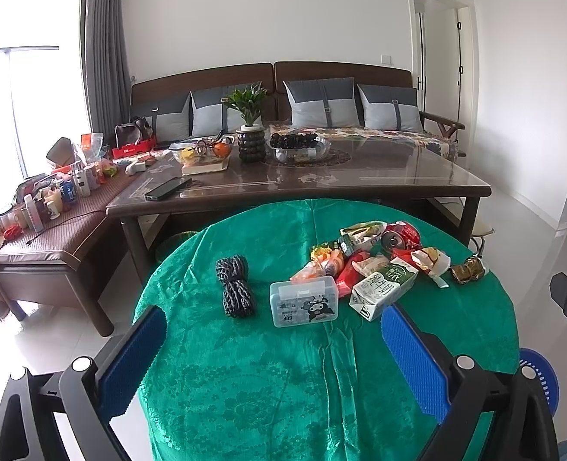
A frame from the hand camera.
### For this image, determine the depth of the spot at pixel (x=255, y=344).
Its depth is about 32.6 cm.

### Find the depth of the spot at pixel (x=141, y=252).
80.3 cm or so.

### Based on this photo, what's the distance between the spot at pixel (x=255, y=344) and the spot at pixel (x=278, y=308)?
Roughly 5.8 cm in a straight line.

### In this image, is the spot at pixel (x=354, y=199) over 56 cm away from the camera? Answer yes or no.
Yes.

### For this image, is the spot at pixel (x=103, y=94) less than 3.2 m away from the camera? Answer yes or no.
Yes.

